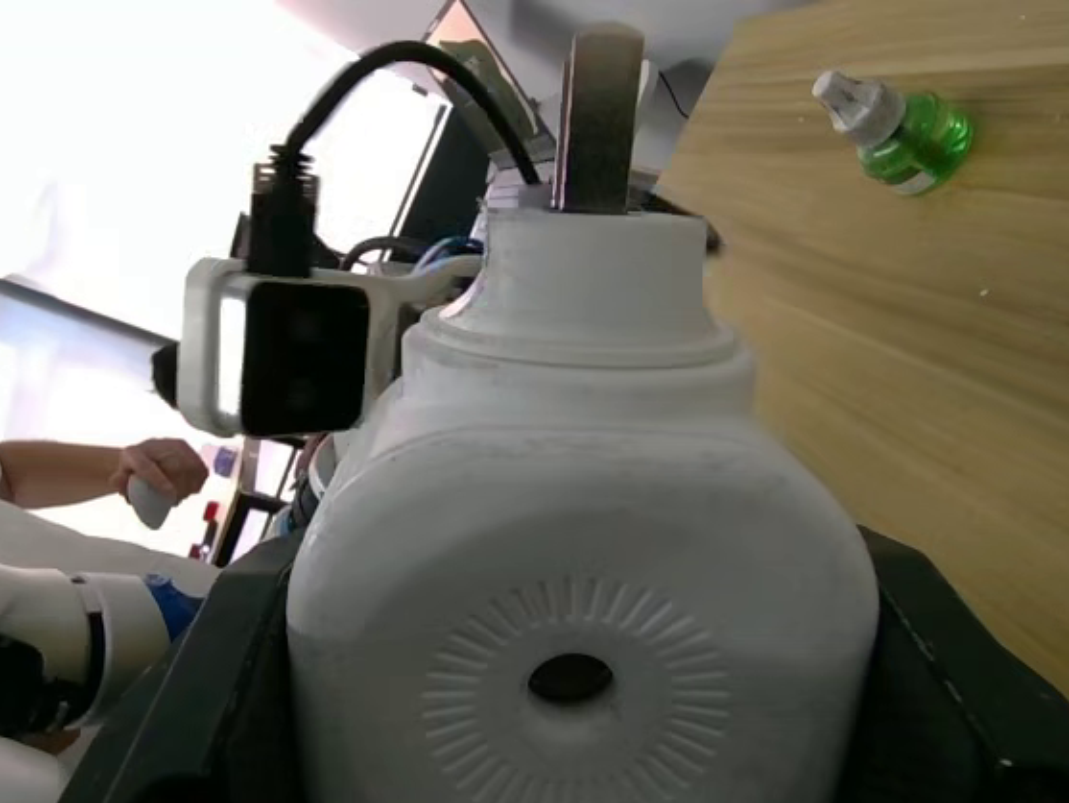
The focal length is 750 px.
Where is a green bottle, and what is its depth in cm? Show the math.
Location: (916, 135)
Edges: (814, 85), (956, 166)
Span in the image = √((956 - 814)² + (166 - 85)²) = 163 px
True span ≈ 8.1 cm
Distance = focal length × true span / span in the image = 750 × 8.1 / 163 = 37.3 cm
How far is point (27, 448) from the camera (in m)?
0.96
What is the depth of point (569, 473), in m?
0.06
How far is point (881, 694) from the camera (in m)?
0.07
